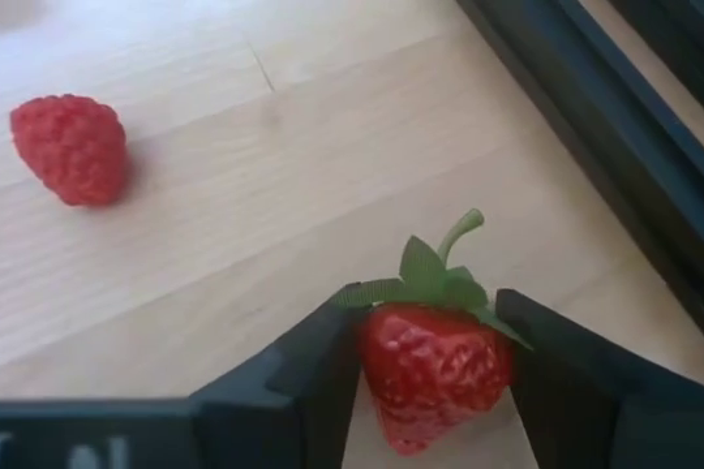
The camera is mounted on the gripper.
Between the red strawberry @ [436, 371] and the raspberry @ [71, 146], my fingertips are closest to the red strawberry.
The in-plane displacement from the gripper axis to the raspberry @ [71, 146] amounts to 9.2 cm to the left and 4.0 cm up.
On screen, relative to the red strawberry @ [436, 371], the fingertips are higher.
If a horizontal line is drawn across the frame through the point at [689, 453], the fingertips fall above it.
